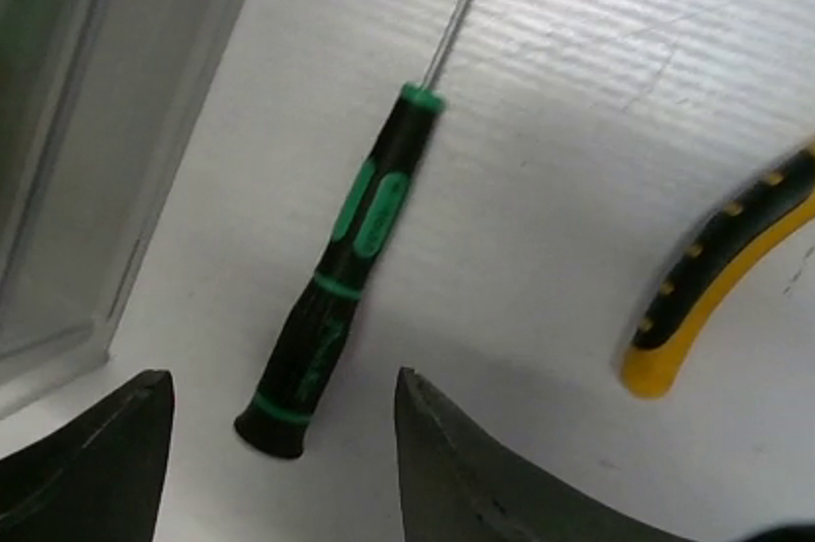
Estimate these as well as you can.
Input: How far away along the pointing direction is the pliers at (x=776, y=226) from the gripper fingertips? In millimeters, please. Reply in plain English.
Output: The along-axis distance from the fingertips to the pliers at (x=776, y=226) works out to 27 millimeters.
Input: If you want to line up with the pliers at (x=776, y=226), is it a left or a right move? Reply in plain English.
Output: The side of the gripper that the pliers at (x=776, y=226) is on is the right.
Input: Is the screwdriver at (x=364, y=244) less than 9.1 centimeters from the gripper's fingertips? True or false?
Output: True.
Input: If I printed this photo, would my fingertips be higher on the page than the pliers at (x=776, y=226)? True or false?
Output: False.
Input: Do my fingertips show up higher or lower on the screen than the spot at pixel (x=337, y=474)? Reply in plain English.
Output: In the image, the fingertips appear higher than the spot at pixel (x=337, y=474).
